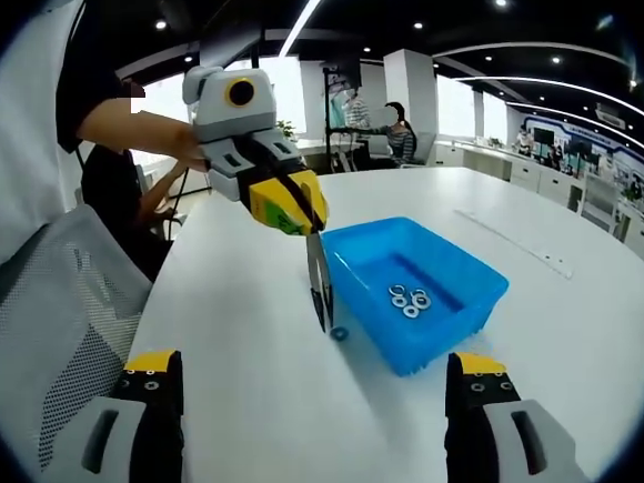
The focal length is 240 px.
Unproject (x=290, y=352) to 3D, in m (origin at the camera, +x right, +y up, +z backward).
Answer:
(-0.026, -0.093, -0.179)

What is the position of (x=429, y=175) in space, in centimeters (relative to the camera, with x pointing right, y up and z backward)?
(39.2, 24.2, -77.3)

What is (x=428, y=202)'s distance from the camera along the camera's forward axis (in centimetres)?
50.1

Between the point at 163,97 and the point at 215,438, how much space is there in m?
4.95

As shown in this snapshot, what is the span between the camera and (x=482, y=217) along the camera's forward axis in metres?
0.41

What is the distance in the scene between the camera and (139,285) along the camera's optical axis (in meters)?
0.25

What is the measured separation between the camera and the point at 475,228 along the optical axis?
37.2cm

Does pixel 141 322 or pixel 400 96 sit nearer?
pixel 141 322

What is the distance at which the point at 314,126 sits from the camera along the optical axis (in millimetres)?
4092

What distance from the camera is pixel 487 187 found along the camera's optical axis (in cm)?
66.4

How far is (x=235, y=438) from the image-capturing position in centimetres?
10.7

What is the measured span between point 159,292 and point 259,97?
10.51 inches

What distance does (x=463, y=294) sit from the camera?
0.669 feet

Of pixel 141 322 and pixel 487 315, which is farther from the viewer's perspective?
pixel 141 322

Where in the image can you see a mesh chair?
(49, 311)

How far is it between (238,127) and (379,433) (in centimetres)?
26.5

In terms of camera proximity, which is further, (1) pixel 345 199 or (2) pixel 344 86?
(2) pixel 344 86

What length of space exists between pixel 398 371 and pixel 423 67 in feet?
15.74
